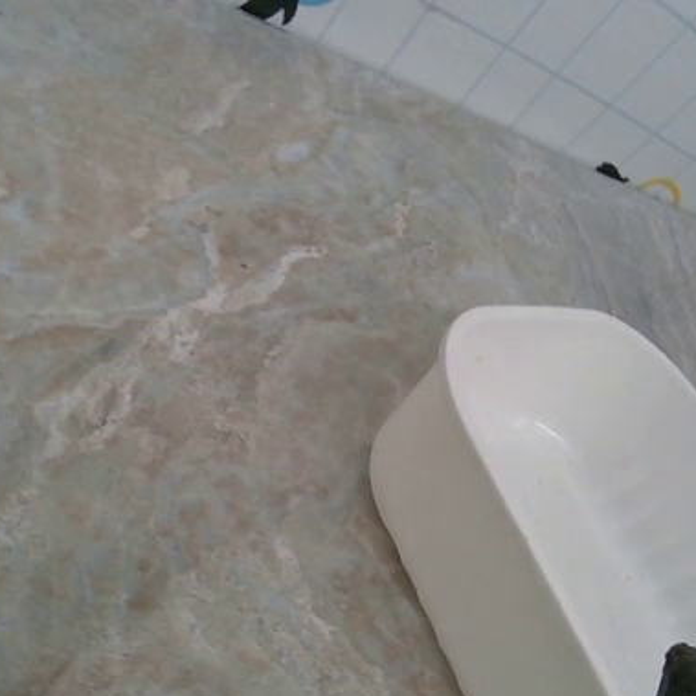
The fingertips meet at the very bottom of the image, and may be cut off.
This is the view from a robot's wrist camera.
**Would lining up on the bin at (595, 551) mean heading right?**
Yep

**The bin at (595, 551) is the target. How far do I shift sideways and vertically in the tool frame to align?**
Right by 13.4 centimetres, down by 12.1 centimetres

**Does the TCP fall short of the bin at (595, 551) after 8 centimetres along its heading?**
Yep

